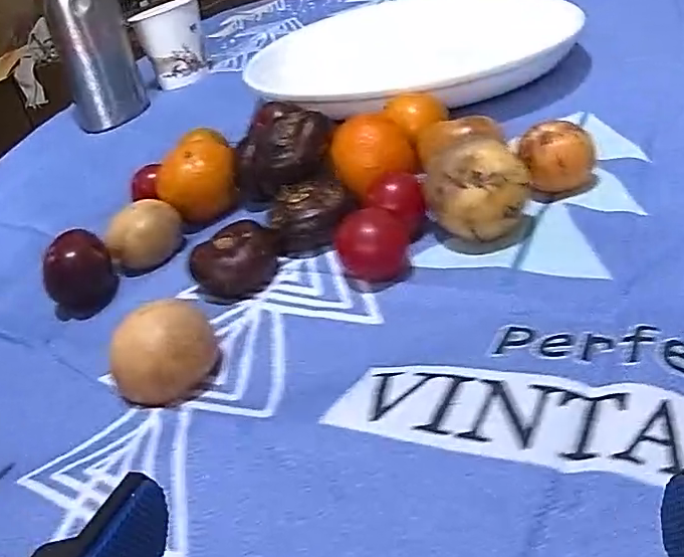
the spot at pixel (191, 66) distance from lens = 58.4 cm.
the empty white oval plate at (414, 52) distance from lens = 48.2 cm.
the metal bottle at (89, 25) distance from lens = 49.8 cm.
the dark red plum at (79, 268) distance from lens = 29.0 cm.
